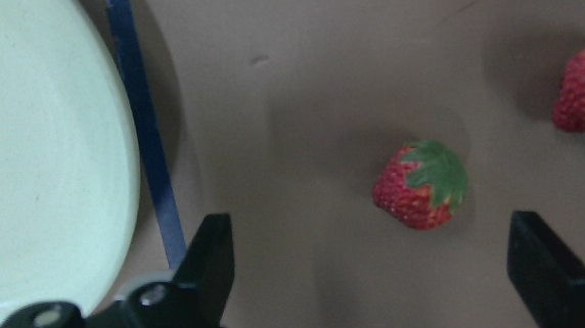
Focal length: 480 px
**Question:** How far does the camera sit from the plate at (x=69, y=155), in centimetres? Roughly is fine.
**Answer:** 19 cm

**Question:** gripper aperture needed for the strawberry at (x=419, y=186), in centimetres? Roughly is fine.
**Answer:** 3 cm

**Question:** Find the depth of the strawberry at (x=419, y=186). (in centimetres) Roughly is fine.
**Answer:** 17 cm

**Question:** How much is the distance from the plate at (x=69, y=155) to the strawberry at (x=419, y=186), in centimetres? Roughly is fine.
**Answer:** 14 cm

